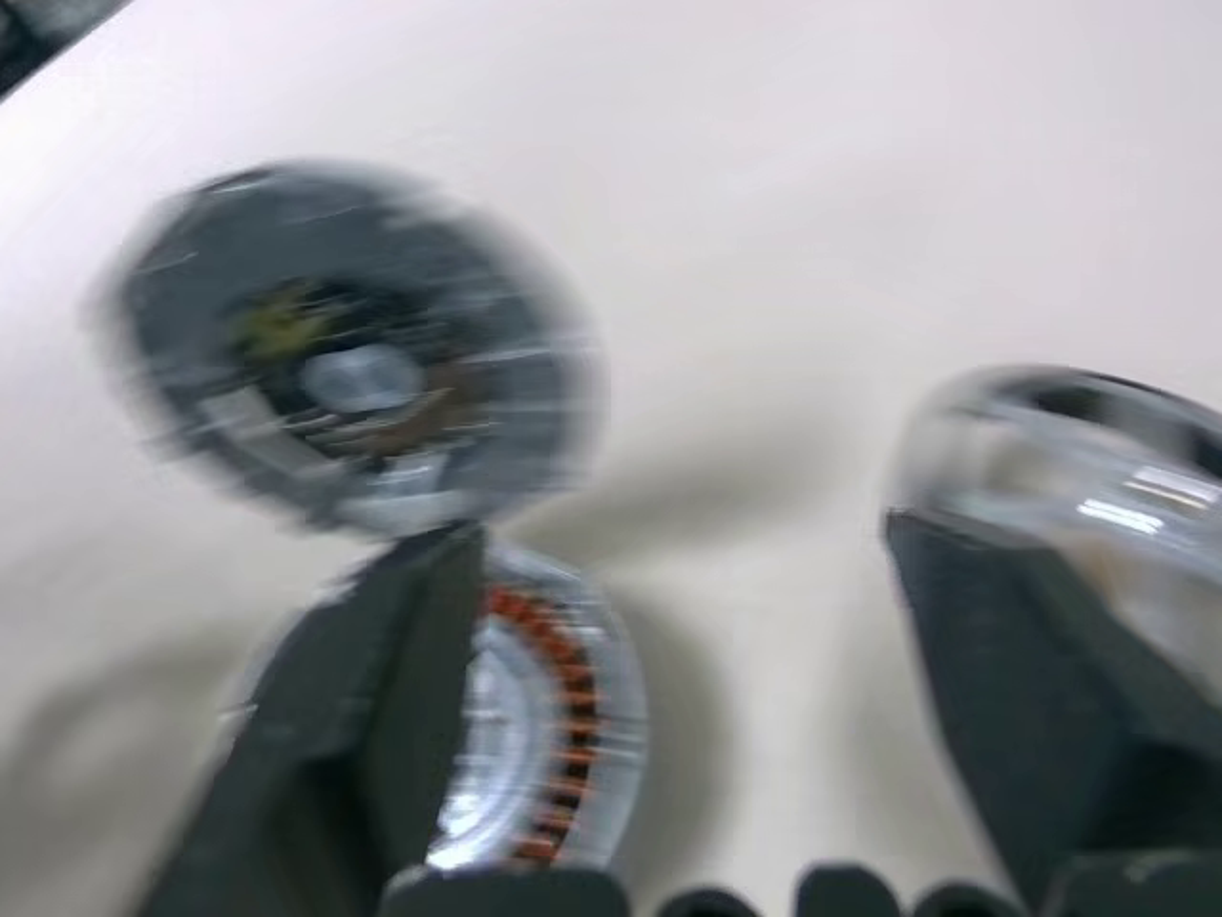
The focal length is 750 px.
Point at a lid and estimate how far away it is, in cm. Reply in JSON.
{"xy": [333, 333], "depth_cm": 14.2}
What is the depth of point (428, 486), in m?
0.17
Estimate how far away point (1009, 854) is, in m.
0.07
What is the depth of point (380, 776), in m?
0.06
